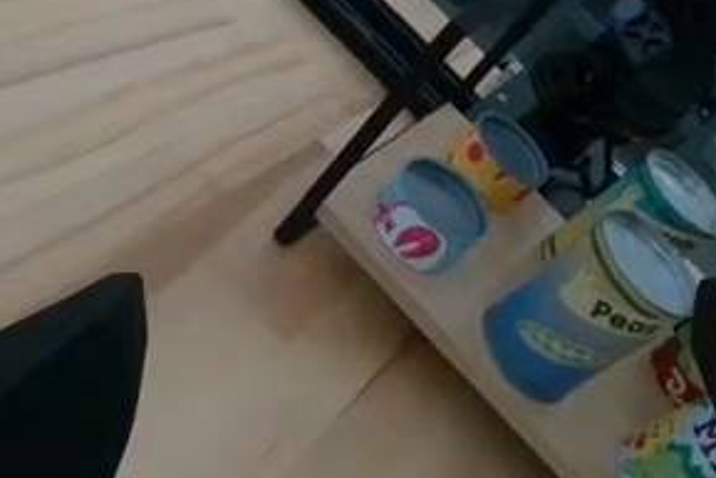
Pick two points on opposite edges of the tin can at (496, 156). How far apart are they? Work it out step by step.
Actual span ≈ 5.9 cm
Edges: (471, 126), (527, 193)
Span in pixels = √((527 − 471)² + (193 − 126)²) = 87 px
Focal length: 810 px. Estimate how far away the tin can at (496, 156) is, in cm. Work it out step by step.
Distance from the camera = focal length × actual span ÷ span in pixels = 810 × 5.9 ÷ 87 = 54.9 cm
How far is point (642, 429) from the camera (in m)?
0.50
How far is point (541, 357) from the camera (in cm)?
43.8
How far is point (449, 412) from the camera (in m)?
0.48
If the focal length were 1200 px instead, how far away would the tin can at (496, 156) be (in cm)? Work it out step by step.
Distance from the camera = focal length × actual span ÷ span in pixels = 1200 × 5.9 ÷ 87 = 81.4 cm
